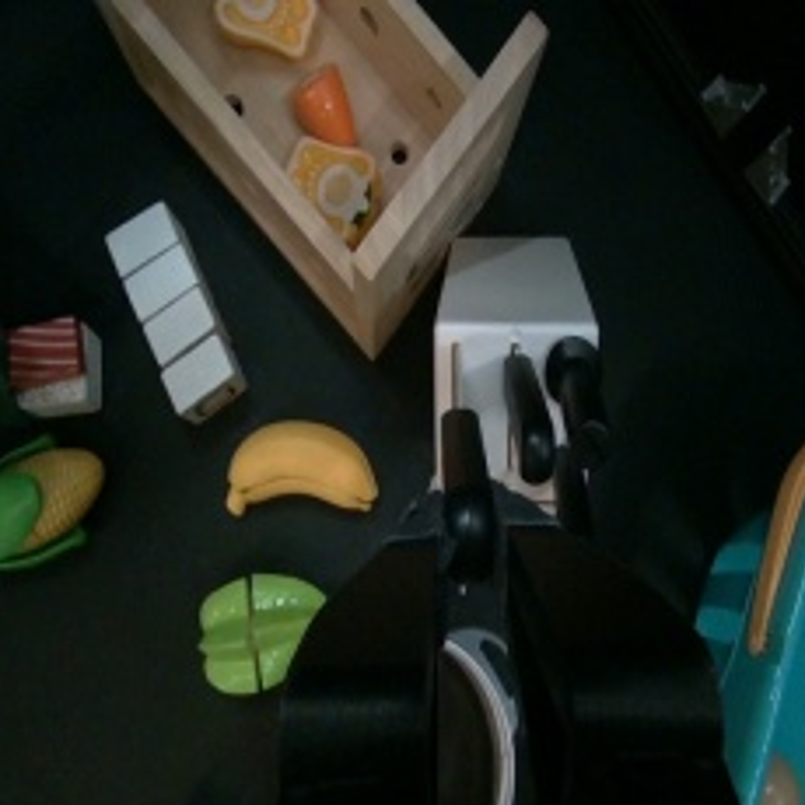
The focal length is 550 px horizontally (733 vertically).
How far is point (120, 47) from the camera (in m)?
0.36
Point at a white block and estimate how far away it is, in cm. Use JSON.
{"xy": [204, 379], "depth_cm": 31.7}
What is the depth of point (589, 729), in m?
0.07
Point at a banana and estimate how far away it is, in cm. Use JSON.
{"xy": [281, 460], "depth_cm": 32.6}
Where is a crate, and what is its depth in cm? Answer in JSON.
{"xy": [446, 145], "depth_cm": 24.9}
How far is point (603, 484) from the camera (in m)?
0.38
